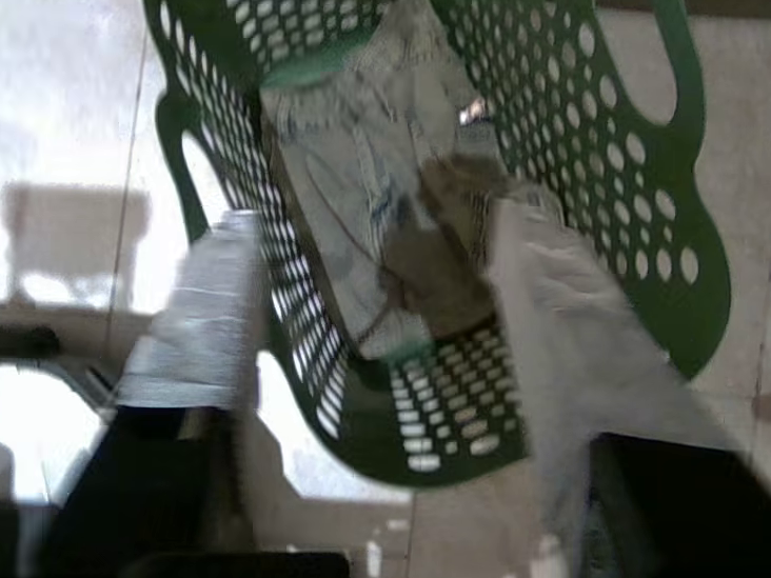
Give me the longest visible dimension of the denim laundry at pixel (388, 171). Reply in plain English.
The object referred to as the denim laundry at pixel (388, 171) is roughly 28.8 centimeters long.
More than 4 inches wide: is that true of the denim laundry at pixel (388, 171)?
yep
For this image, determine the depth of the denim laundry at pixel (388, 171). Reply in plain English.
Seen from the camera, the denim laundry at pixel (388, 171) lies at a depth of 64.4 centimeters.
